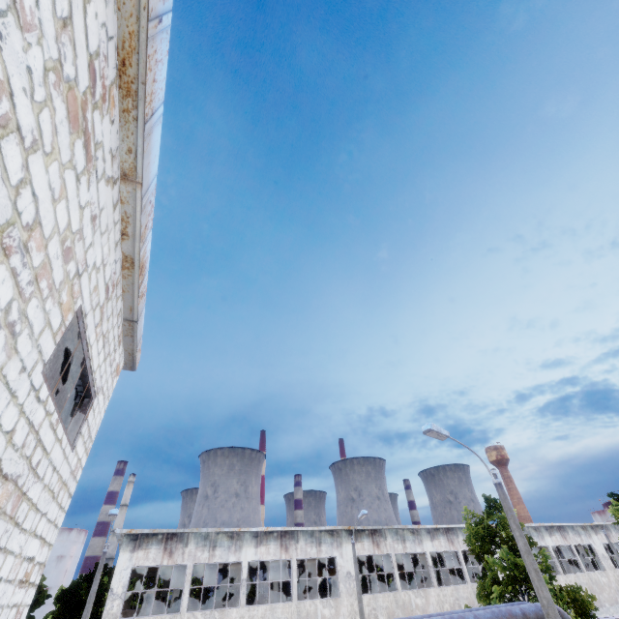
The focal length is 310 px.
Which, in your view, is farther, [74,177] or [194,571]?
[194,571]

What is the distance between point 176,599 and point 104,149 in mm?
32122

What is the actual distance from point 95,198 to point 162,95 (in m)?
1.91

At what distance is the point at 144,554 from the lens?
22141mm

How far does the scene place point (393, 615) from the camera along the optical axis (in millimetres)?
25766

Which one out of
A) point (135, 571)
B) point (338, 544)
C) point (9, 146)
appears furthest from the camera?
point (135, 571)

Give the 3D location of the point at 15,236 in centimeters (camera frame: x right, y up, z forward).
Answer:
(-231, 58, 244)

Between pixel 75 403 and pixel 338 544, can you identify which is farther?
pixel 338 544

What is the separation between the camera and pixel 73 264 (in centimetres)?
362

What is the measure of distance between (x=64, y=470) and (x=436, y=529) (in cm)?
3759

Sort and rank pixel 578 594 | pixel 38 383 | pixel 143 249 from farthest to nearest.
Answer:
pixel 578 594 → pixel 143 249 → pixel 38 383

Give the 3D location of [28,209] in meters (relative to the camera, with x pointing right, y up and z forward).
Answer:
(-2.29, 0.81, 2.52)

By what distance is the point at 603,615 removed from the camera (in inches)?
1309

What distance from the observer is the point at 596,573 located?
3628cm

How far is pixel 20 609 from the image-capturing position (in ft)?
15.3

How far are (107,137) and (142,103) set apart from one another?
607mm

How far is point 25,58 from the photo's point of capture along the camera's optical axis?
6.86 ft

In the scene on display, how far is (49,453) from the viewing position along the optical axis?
14.1 feet

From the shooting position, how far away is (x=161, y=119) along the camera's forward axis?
185 inches

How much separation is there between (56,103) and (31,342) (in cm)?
220

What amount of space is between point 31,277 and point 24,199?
2.38ft

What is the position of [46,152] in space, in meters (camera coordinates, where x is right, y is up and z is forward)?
(-2.19, 1.31, 2.58)

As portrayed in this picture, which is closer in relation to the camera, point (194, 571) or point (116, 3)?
point (116, 3)
